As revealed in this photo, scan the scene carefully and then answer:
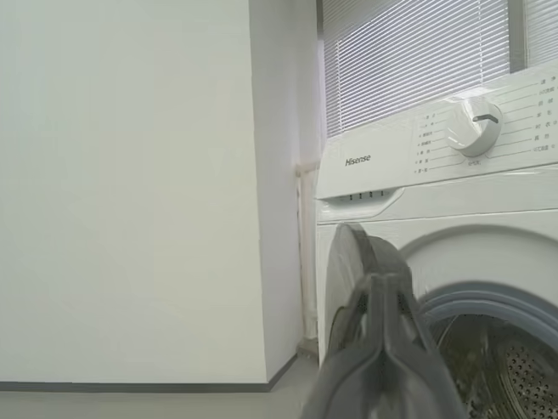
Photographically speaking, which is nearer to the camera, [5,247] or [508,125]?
[508,125]

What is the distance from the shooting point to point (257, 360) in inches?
73.09

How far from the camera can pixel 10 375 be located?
185.5 centimetres

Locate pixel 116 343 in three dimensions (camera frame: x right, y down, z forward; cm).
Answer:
(-67.8, 57.3, 188.0)

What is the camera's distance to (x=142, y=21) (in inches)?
67.19

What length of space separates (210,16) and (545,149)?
152.1 cm

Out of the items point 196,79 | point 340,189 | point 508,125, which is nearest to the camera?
point 508,125

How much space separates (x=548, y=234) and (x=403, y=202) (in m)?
0.179

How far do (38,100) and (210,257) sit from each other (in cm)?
84.7

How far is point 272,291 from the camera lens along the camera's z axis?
193.0 cm

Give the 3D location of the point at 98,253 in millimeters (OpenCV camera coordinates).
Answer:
(-726, 190, 1880)

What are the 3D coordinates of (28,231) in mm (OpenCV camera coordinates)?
(-979, 98, 1872)

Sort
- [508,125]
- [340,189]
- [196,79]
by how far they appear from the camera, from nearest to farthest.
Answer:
1. [508,125]
2. [340,189]
3. [196,79]

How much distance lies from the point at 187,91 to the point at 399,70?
797 millimetres

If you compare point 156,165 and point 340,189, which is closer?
point 340,189

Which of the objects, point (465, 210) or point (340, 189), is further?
point (340, 189)

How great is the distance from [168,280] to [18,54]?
39.38 inches

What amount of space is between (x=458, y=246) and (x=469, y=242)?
0.016m

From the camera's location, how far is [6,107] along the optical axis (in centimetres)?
181.6

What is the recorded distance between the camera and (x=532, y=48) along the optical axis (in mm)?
1130

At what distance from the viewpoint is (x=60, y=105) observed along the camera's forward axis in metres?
1.798

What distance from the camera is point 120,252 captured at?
73.74 inches

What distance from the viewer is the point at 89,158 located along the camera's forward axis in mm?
1869
